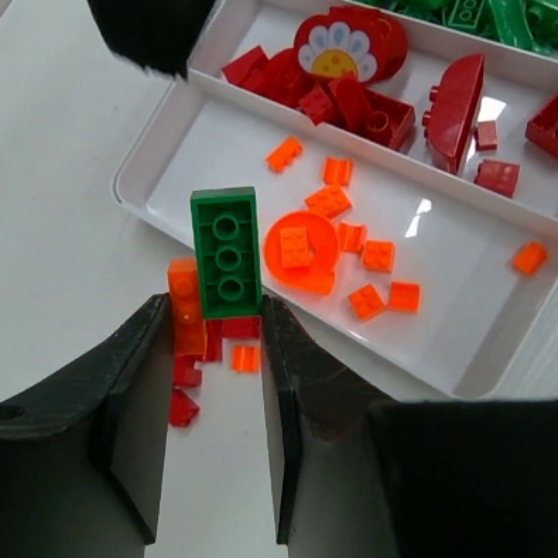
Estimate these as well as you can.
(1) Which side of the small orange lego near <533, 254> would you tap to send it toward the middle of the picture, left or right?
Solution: Right.
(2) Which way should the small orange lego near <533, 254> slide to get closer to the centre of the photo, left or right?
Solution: Left.
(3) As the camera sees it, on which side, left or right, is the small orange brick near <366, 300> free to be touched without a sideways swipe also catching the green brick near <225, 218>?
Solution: Right.
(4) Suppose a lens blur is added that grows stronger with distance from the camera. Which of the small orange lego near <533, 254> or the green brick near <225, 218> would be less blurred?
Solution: The green brick.
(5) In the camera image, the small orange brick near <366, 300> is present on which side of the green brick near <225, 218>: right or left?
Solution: Right.
